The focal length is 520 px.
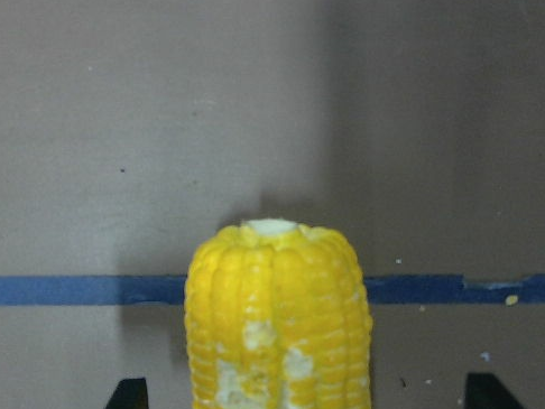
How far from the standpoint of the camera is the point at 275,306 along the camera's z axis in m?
0.125

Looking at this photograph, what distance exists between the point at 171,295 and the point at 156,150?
48 millimetres

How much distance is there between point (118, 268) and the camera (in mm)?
170

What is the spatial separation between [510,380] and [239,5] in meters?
0.153

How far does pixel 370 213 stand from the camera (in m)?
0.170

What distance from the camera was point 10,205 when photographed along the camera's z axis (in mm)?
166

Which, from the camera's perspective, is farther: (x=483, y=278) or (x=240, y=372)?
(x=483, y=278)

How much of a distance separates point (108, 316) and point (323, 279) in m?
0.081

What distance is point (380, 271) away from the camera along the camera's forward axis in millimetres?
172

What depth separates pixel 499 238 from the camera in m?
0.172

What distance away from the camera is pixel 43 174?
0.165 meters

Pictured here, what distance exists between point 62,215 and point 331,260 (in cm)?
9.0

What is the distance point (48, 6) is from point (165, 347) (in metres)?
0.115

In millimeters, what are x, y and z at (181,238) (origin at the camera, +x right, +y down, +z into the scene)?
(-30, 11, 169)

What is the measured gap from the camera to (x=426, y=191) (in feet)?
0.555

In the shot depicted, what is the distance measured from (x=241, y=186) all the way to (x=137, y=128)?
38 millimetres

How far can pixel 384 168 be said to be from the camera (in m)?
0.168

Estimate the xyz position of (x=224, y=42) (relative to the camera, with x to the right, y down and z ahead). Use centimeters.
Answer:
(-1.5, -5.1, 16.2)

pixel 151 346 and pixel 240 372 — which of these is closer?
pixel 240 372

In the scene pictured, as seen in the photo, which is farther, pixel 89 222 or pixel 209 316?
pixel 89 222

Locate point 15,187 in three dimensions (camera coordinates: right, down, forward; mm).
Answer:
(-83, -5, 165)
